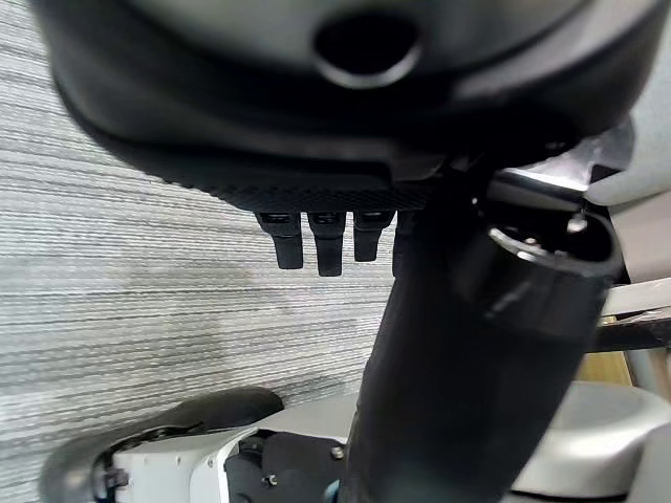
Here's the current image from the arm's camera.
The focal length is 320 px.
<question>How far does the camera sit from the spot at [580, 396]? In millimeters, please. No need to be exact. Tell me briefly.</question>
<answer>The camera is 157 mm from the spot at [580, 396].</answer>
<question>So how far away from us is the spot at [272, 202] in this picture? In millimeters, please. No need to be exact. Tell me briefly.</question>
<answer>Approximately 82 mm.</answer>
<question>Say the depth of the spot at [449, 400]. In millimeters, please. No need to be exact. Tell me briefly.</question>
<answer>That's 61 mm.</answer>
